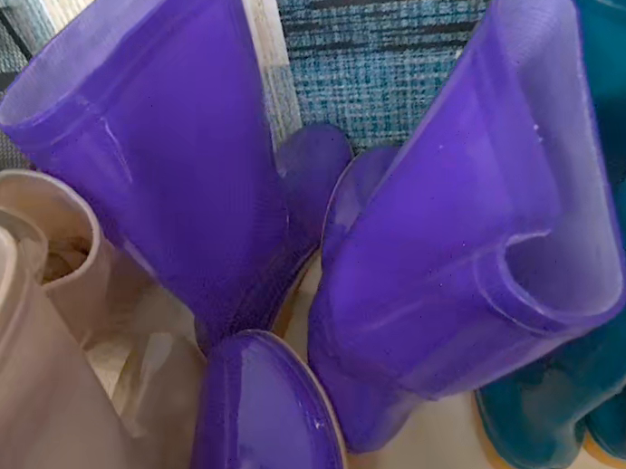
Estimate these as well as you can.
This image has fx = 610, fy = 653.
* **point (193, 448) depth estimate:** 38.1 cm
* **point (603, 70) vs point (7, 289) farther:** point (603, 70)
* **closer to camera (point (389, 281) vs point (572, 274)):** point (572, 274)
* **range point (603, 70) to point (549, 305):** 13.2 cm
